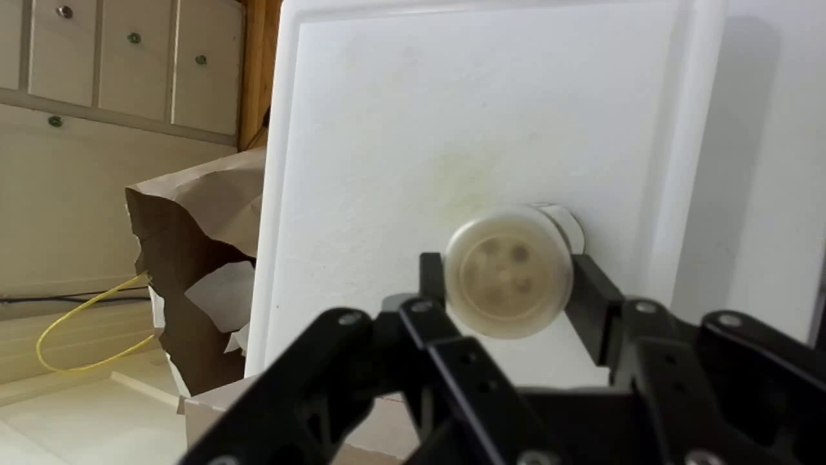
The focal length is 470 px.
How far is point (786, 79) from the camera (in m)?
0.242
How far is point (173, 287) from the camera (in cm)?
59.7
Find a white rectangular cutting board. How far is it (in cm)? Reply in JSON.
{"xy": [463, 107], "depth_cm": 28.7}
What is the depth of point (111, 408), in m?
1.065
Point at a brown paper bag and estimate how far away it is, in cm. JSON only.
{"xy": [196, 205], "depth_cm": 52.2}
